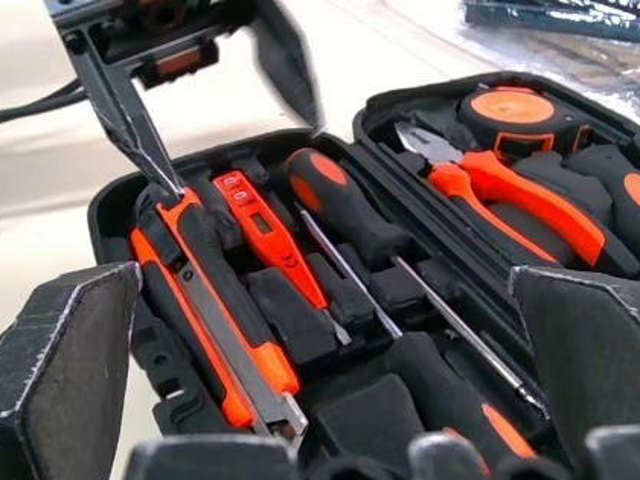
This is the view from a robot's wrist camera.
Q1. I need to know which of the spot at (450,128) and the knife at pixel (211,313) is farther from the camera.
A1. Looking at the spot at (450,128) and the knife at pixel (211,313), the one further back is the spot at (450,128).

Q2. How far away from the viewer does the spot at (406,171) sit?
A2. The estimated depth of the spot at (406,171) from the camera is 12.1 inches.

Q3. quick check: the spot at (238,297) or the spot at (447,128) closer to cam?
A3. Of the spot at (238,297) and the spot at (447,128), nearest the camera position is the spot at (238,297).

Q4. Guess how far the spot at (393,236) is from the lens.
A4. The camera is separated from the spot at (393,236) by 10.8 inches.

